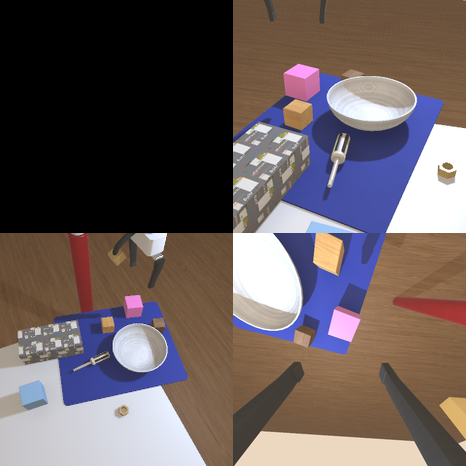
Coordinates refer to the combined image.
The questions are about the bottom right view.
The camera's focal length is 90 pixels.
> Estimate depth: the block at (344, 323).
7.0 in
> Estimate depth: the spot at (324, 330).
9.5 in
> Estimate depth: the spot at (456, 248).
28.2 in
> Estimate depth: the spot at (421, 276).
32.1 in
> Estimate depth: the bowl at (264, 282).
7.3 in
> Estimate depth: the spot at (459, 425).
62.4 in
